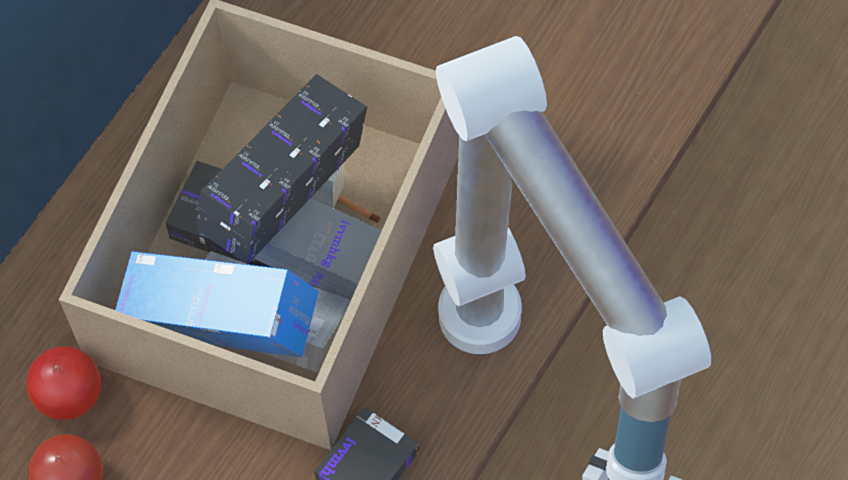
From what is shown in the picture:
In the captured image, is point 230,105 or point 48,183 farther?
point 48,183

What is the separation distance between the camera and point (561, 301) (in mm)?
2484

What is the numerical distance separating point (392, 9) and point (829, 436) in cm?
91.1

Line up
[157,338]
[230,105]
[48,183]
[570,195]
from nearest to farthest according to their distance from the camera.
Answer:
[570,195] → [157,338] → [230,105] → [48,183]

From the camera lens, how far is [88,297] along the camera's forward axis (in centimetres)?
237.5

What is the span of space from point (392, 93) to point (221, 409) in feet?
1.334

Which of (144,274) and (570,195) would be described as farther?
(144,274)

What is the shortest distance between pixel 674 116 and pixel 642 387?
25.80 inches

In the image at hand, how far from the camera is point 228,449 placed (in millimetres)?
2418

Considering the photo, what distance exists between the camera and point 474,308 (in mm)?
2392

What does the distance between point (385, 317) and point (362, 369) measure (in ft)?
0.225

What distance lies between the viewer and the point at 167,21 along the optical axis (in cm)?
326.1

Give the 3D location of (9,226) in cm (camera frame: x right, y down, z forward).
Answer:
(-59.1, -1.9, 311.9)

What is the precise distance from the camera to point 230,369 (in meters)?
2.303

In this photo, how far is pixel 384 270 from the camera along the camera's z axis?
2372 mm

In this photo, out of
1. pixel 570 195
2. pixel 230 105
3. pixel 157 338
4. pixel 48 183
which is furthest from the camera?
pixel 48 183

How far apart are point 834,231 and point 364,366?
1017 mm

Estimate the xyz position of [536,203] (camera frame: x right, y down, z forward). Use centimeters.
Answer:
(10.1, -3.3, 196.3)

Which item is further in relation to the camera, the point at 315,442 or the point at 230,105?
the point at 230,105

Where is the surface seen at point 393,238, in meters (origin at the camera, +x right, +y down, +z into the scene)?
(-0.033, -0.002, 2.363)

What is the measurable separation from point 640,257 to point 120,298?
105.0cm

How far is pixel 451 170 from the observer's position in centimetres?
255.6

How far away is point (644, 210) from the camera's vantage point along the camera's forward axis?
8.334 feet
